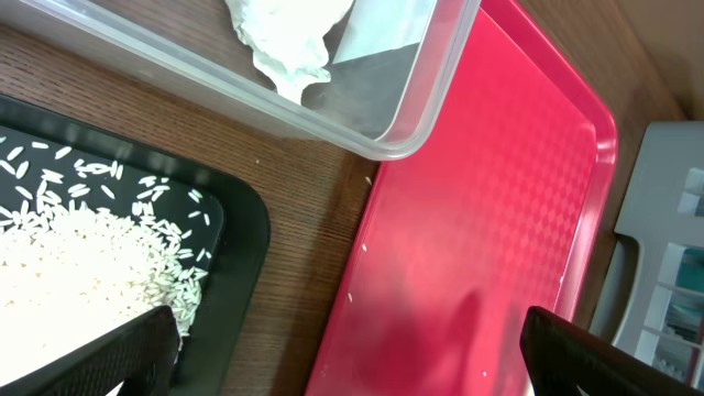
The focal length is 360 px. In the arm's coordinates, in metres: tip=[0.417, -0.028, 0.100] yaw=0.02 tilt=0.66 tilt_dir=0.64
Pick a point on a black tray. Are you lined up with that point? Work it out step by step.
Black tray: pixel (238, 259)
Where the gripper would land, going straight down: (265, 263)
Gap right in the image ≈ -0.007 m
Gap up in the image ≈ -0.002 m
Image right, in the arm's axes = (cos(yaw), sin(yaw)) = (cos(0.02), sin(0.02)) = (1.000, 0.020)
Image up, in the arm's axes = (-sin(yaw), cos(yaw)) = (-0.020, 1.000)
Move = gap right × image right + gap up × image up = -0.007 × (1.000, 0.020) + (-0.002) × (-0.020, 1.000) = (-0.007, -0.002) m
Goal = tip + move = (0.417, -0.028) + (-0.007, -0.002) = (0.410, -0.030) m
Length of the move = √((-0.007)² + (-0.002)²) = 0.007 m
Lined up (within 0.02 m)? 0.007 < 0.02, so yes
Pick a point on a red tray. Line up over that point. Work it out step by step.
Red tray: pixel (473, 249)
Where the gripper would land, going straight down: (265, 263)
Gap right in the image ≈ 0.189 m
Gap up in the image ≈ -0.025 m (measured in the arm's xy plane; from this camera angle, the point appears above the landing spot)
Image right, in the arm's axes = (cos(yaw), sin(yaw)) = (cos(0.02), sin(0.02)) = (1.000, 0.020)
Image up, in the arm's axes = (-sin(yaw), cos(yaw)) = (-0.020, 1.000)
Move = gap right × image right + gap up × image up = 0.189 × (1.000, 0.020) + (-0.025) × (-0.020, 1.000) = (0.190, -0.021) m
Goal = tip + move = (0.417, -0.028) + (0.190, -0.021) = (0.607, -0.049) m
Length of the move = √(0.190² + (-0.021)²) = 0.191 m
Lined up already (within 0.02 m)? 0.191 ≥ 0.02, so no
